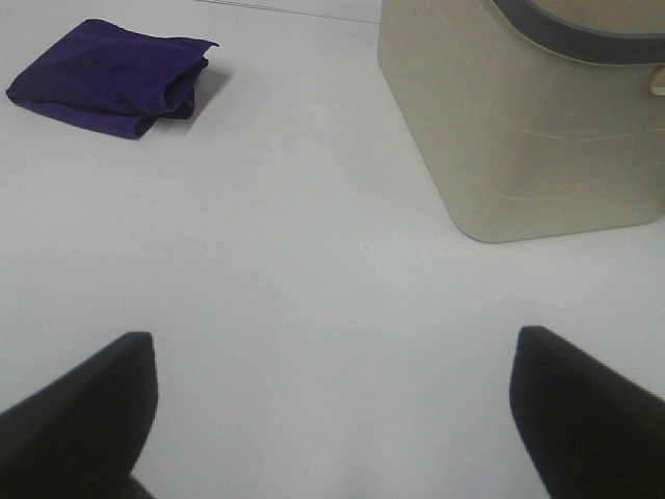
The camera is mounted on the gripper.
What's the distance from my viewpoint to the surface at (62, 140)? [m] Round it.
0.50 metres.

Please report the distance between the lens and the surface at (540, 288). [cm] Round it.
43 centimetres.

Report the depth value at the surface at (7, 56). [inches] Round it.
23 inches.

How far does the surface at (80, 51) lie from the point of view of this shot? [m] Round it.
0.54 metres.

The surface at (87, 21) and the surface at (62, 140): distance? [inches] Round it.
6 inches.

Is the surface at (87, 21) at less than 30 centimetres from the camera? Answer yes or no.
No.

